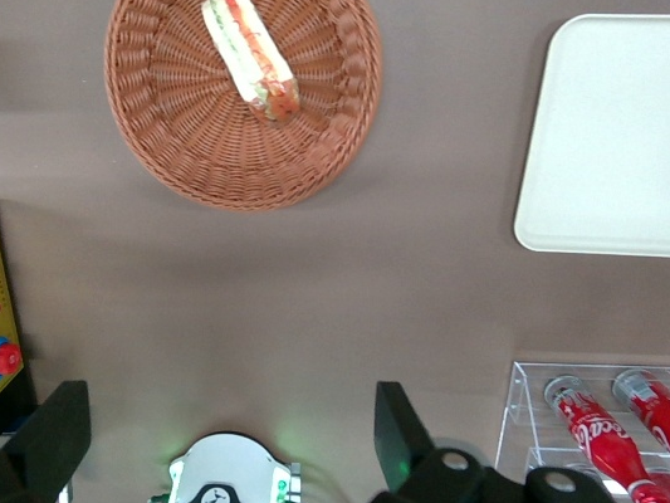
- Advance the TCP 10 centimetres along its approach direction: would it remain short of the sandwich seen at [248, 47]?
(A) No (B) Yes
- B
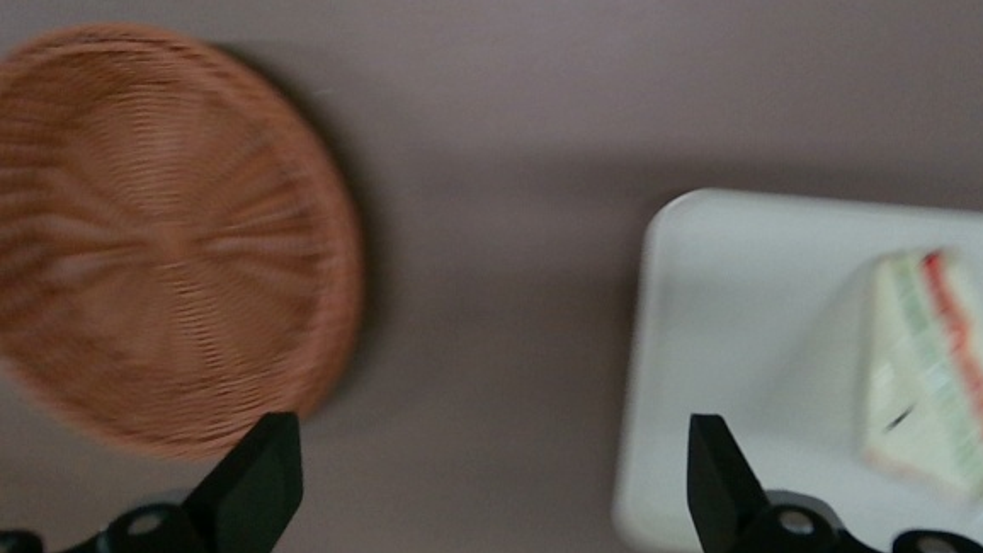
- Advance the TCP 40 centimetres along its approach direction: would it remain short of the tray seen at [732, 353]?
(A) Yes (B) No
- B
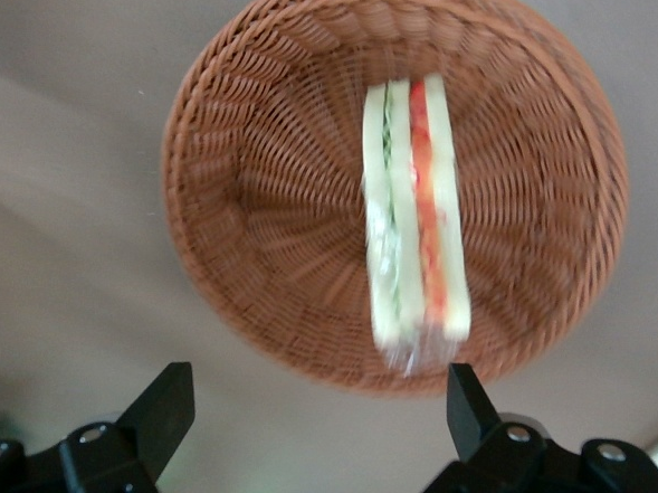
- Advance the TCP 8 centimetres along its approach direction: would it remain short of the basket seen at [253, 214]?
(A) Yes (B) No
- A
